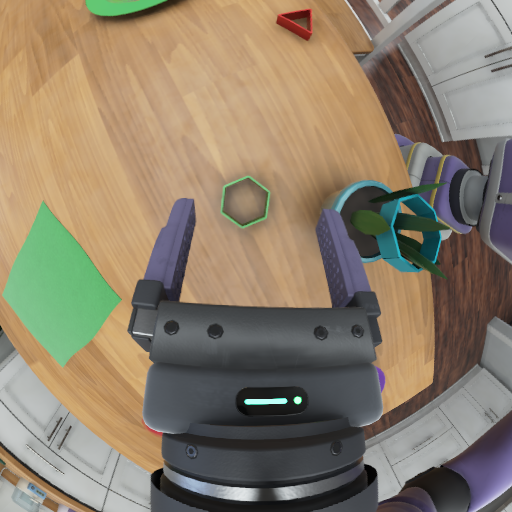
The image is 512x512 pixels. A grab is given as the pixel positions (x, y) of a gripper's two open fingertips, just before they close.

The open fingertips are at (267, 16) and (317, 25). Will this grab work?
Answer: Yes

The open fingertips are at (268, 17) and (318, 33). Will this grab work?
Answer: Yes

